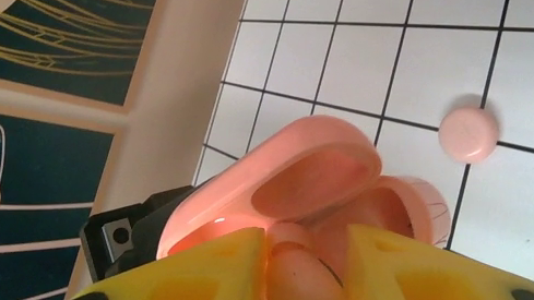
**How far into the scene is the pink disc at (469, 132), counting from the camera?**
That's 36.2 cm.

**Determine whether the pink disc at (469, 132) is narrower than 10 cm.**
yes

